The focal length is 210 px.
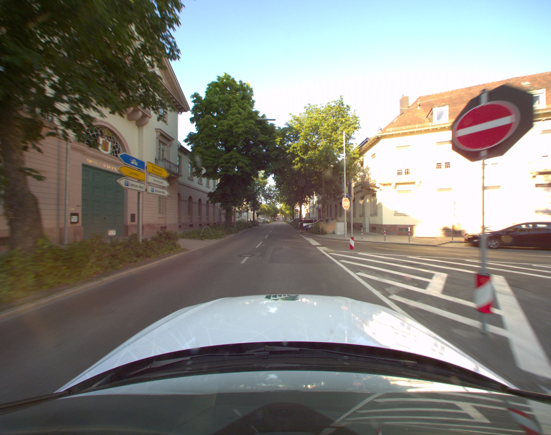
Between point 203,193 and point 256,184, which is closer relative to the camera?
point 203,193

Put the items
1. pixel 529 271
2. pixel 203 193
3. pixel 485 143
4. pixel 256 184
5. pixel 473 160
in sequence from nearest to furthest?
pixel 485 143
pixel 529 271
pixel 473 160
pixel 203 193
pixel 256 184

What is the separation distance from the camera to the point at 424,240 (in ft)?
45.7

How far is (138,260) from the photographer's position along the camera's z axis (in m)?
7.44

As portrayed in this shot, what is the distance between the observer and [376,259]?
7.77 m

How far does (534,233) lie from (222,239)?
61.4ft

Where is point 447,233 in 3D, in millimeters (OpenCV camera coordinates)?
(12799, 1299, 15662)

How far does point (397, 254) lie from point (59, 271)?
11.0 meters

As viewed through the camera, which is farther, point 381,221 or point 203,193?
point 203,193

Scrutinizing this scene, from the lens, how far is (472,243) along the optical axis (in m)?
12.3

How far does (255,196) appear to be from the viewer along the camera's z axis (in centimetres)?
3415

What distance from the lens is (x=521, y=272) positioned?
5.88 meters

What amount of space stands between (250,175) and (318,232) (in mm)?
9056

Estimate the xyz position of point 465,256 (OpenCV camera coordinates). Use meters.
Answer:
(7.64, 1.62, 8.47)

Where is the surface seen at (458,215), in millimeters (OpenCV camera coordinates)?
(13386, -51, 15431)

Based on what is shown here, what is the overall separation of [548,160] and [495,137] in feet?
59.2

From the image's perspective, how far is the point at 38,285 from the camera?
4568 millimetres

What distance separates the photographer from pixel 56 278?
4.87m

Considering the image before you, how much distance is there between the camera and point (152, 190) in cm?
949

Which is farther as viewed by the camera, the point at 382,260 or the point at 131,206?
the point at 131,206

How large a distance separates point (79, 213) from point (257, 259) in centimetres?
1124

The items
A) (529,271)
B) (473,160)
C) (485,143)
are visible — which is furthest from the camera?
(473,160)

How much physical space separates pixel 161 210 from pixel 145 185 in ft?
38.7
